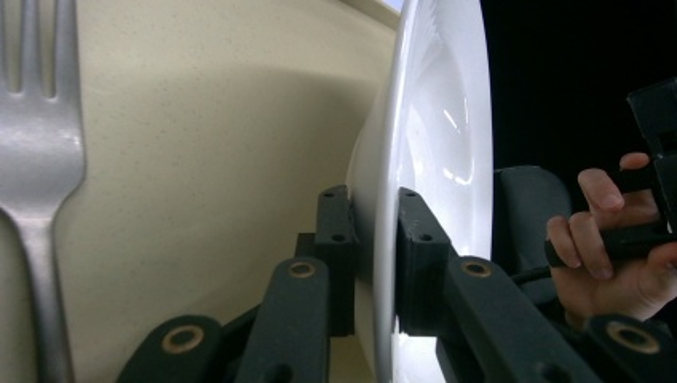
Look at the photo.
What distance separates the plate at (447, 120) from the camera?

7.5 inches.

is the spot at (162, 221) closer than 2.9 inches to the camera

No.

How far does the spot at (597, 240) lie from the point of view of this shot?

10.1 inches.

